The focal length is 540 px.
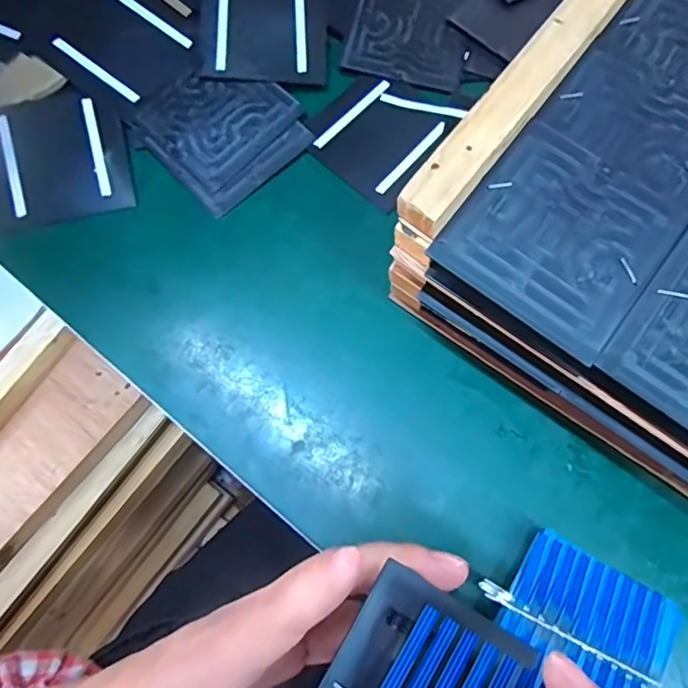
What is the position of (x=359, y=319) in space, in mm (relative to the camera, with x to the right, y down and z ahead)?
(9, -14, 300)

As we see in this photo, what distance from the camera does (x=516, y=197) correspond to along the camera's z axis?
8.75 inches

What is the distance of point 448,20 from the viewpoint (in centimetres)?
35.5

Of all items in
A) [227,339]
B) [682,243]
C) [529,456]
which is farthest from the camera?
[227,339]

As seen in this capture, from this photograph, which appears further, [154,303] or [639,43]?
[154,303]

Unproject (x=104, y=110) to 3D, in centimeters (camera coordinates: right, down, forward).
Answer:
(-14.4, -14.3, 34.3)

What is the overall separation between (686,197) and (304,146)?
21.4 centimetres

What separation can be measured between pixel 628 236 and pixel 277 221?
19.3 cm

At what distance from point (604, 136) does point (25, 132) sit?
1.066 feet

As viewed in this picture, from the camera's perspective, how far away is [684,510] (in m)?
0.259

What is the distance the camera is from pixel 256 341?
0.303 metres

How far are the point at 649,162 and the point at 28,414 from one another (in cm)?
39.3

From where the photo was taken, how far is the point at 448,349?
0.294 m

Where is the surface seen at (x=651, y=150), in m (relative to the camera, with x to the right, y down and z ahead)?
(0.133, -0.083, 0.223)

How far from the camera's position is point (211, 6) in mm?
352

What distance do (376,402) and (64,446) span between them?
0.215 meters

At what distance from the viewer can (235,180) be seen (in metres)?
0.330

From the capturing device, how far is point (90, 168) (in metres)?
0.330

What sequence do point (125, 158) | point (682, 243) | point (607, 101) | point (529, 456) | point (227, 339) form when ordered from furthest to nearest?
point (125, 158) > point (227, 339) > point (529, 456) > point (607, 101) > point (682, 243)

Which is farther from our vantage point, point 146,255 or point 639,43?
point 146,255

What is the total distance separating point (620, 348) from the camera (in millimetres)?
204

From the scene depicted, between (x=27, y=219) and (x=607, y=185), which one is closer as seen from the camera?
(x=607, y=185)

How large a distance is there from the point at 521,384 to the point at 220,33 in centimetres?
28.4
